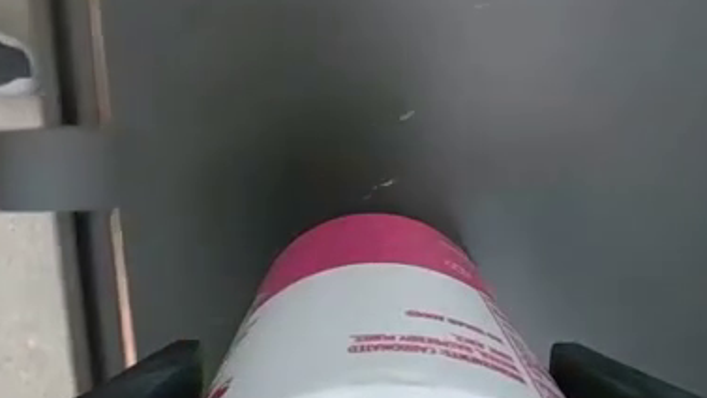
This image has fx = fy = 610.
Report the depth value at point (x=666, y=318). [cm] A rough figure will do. 18
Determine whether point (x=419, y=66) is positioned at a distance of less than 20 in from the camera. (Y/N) Y
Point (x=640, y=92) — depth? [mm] 171
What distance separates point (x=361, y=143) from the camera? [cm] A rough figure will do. 18
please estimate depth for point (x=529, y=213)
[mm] 177
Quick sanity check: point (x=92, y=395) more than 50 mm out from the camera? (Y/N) Y
